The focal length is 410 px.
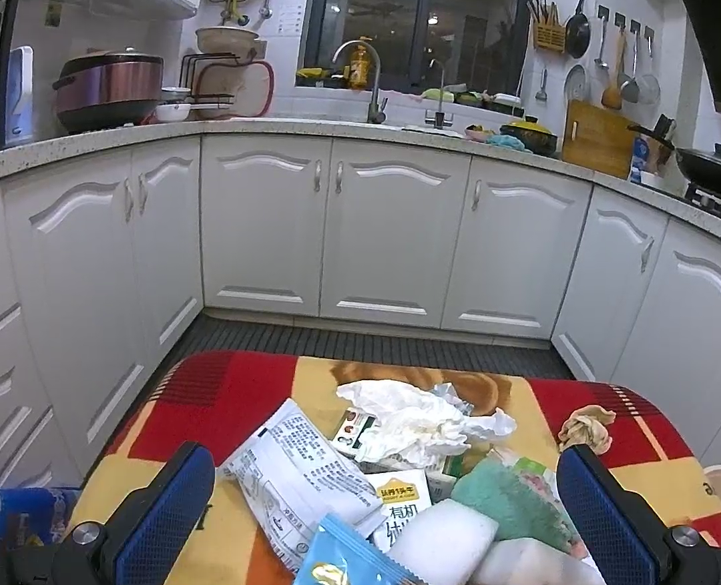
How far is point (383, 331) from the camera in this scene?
1562 mm

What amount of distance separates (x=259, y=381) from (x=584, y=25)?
191.5 centimetres

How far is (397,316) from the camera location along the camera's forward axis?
1.529 m

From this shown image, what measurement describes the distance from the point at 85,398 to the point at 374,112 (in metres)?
1.477

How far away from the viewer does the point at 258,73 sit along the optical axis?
1681 mm

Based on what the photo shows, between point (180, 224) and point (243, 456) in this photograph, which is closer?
point (243, 456)

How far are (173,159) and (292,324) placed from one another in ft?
2.500

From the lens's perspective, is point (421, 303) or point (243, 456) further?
point (421, 303)

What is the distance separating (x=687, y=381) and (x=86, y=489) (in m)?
1.119

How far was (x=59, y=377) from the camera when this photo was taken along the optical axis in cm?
65.1

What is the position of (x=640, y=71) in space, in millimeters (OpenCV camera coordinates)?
(1209, -1036, 1321)

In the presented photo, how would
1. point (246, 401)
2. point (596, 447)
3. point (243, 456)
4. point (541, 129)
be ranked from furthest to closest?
point (541, 129) → point (246, 401) → point (596, 447) → point (243, 456)

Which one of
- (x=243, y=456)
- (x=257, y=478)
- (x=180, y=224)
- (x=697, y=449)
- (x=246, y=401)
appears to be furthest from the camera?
(x=180, y=224)

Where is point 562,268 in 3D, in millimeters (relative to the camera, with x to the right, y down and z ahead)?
(761, -106, 1427)

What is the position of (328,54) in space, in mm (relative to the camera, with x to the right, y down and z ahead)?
(-169, -1173, 1771)

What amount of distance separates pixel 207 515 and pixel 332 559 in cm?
12.4

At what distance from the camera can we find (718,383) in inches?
24.80

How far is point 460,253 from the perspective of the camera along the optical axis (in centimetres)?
142.9

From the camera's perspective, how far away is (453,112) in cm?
169.3

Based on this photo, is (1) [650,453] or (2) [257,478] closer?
(2) [257,478]

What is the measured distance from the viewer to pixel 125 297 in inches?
36.51

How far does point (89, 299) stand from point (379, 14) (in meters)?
1.791

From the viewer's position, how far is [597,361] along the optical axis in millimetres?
1176
